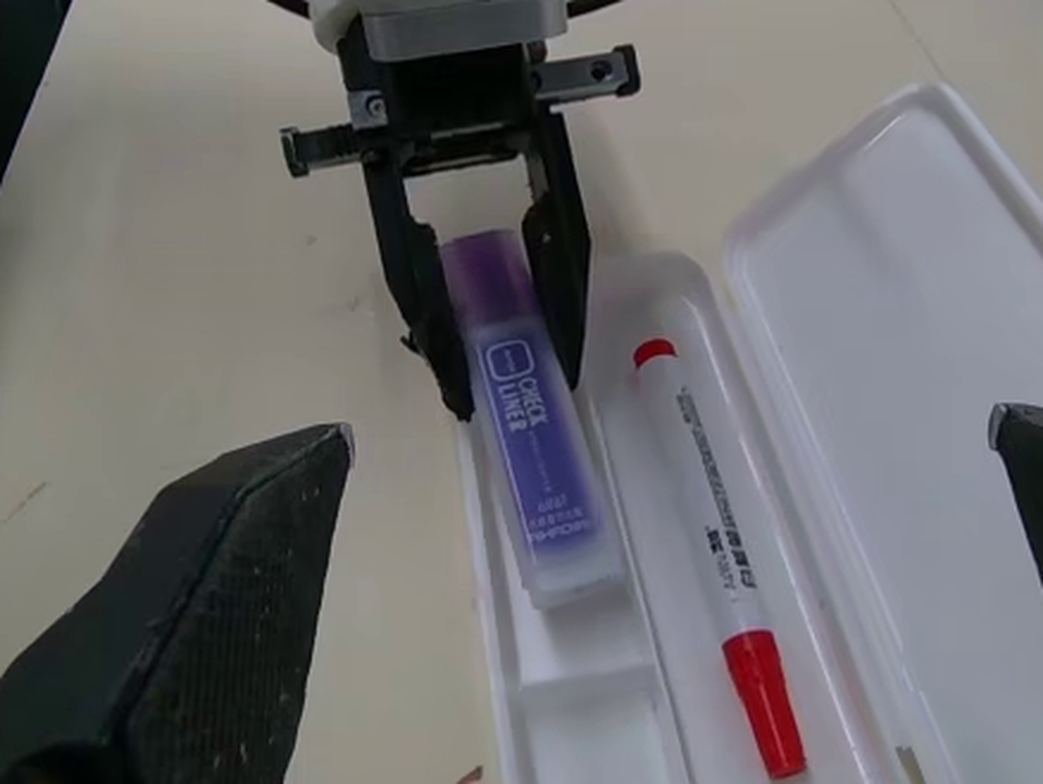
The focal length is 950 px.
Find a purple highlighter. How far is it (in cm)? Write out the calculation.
Position in the image: (567, 551)
Opposite edges: (484, 430), (573, 402)
Size in the image = √((573 - 484)² + (430 - 402)²) = 93 px
True size ≈ 2.5 cm
Distance = focal length · true size / size in the image = 950 · 2.5 / 93 = 25.5 cm
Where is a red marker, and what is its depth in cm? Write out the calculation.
Position in the image: (717, 544)
Opposite edges: (653, 338), (789, 775)
Size in the image = √((789 - 653)² + (775 - 338)²) = 458 px
True size ≈ 12.9 cm
Distance = focal length · true size / size in the image = 950 · 12.9 / 458 = 26.8 cm
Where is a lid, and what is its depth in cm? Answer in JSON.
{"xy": [913, 294], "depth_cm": 25.5}
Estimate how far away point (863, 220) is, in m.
0.28
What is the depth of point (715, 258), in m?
0.33
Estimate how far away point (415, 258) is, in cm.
25.3
